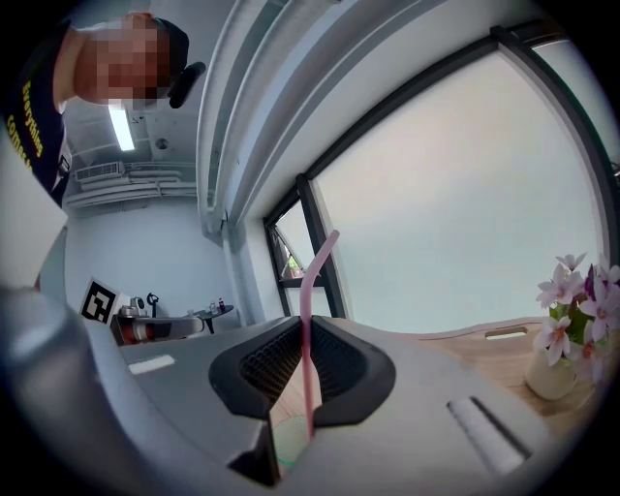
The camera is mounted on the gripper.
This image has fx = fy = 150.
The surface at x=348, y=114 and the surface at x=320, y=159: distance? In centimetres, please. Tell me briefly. Around 39.4 centimeters, point to point.
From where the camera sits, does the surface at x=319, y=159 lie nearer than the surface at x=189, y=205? yes
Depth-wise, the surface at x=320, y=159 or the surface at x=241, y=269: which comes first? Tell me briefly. That would be the surface at x=320, y=159.
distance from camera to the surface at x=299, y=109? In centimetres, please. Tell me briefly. 70.7 centimeters.
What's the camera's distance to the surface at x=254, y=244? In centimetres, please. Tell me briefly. It's roughly 174.1 centimeters from the lens.
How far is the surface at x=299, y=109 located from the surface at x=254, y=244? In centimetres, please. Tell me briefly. Somewhere around 145.9 centimeters.
